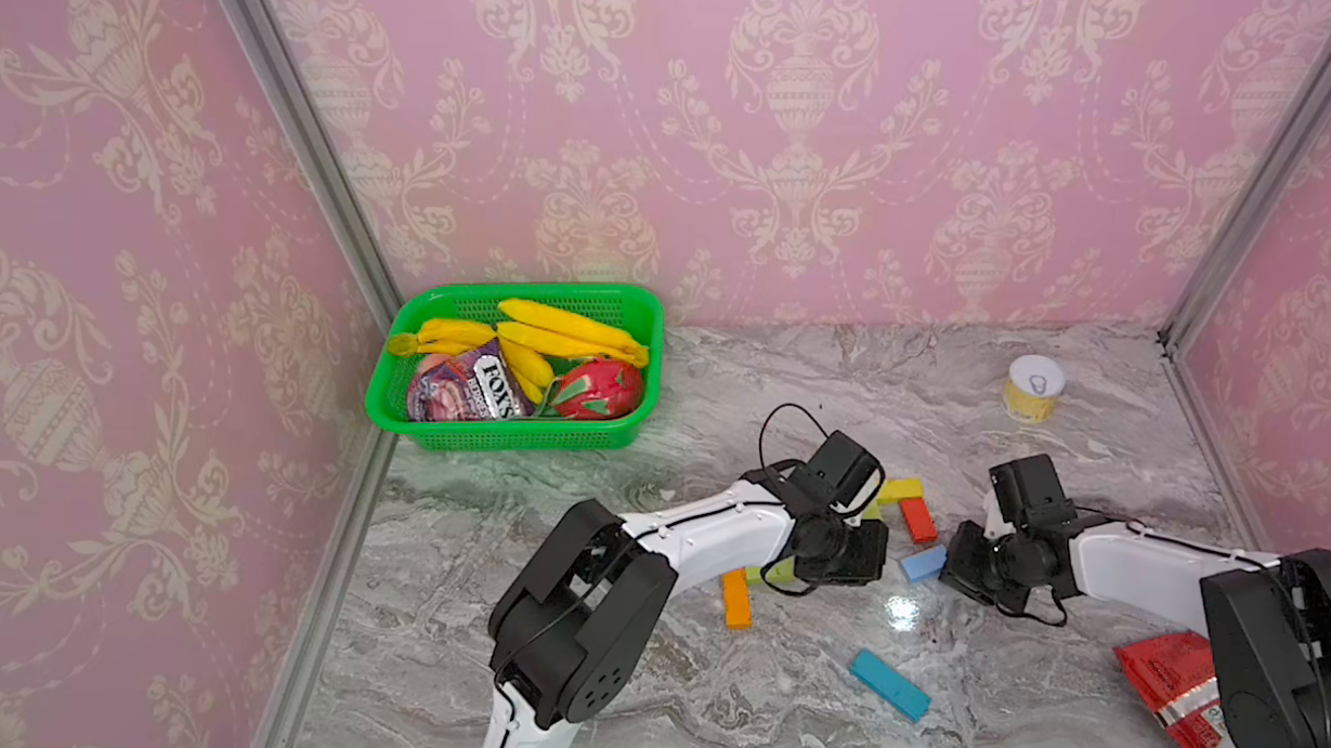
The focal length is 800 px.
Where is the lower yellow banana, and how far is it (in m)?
(532, 376), 1.113 m
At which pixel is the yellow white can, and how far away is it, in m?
(1033, 381), 1.099 m
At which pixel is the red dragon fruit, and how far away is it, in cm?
(594, 389), 105.2 cm
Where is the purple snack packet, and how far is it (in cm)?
(480, 386), 107.5 cm
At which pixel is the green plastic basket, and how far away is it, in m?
(390, 391), 1.072 m
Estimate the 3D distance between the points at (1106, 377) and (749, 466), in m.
0.548
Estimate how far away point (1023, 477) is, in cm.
79.0
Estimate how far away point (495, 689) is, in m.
0.578
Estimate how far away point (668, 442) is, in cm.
110.7
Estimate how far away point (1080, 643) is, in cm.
92.3
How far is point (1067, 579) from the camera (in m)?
0.705
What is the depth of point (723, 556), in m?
0.639
